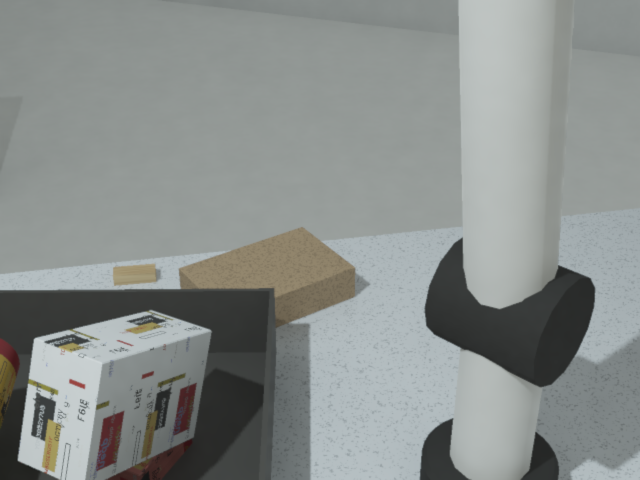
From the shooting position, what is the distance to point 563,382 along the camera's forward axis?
2.823ft

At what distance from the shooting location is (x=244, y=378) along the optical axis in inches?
33.87

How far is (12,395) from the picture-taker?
84.0cm

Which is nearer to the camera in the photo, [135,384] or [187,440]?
[135,384]

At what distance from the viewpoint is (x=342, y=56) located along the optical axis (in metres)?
3.68

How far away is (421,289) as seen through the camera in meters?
0.99

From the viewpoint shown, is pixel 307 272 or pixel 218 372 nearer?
pixel 218 372

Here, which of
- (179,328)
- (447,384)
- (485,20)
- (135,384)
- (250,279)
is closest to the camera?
(485,20)

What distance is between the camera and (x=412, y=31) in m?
3.94

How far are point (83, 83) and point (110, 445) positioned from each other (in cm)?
296.5

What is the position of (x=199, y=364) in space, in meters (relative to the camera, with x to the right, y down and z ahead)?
(-0.096, 0.099, 0.732)

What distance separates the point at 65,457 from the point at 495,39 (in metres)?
0.40

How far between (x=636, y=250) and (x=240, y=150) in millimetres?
1996

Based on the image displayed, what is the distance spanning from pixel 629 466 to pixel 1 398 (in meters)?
0.51

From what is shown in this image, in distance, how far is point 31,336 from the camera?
2.888 feet

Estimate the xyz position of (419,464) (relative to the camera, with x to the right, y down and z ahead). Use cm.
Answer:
(8.3, 18.7, 77.0)

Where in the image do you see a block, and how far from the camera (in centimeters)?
(134, 274), 99.5 centimeters

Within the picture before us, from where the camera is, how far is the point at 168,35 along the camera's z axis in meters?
3.90
